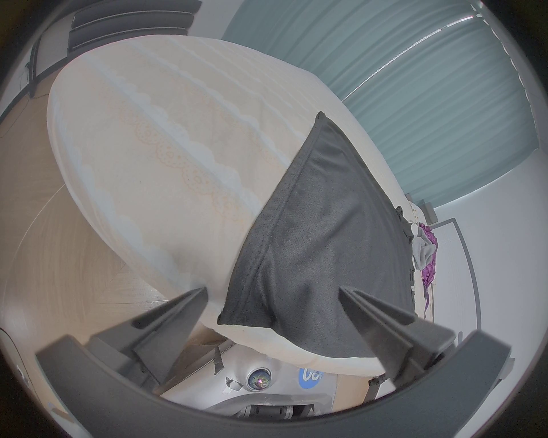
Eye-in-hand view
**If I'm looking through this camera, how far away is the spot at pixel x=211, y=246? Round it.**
0.09 m

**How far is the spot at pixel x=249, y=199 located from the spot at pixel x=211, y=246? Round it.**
0.05 m

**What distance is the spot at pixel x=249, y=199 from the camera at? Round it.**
0.12 m

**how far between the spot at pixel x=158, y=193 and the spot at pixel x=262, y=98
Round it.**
0.21 m

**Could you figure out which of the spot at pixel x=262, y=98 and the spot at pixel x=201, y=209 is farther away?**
the spot at pixel x=262, y=98

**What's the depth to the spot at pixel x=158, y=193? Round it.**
0.08 m

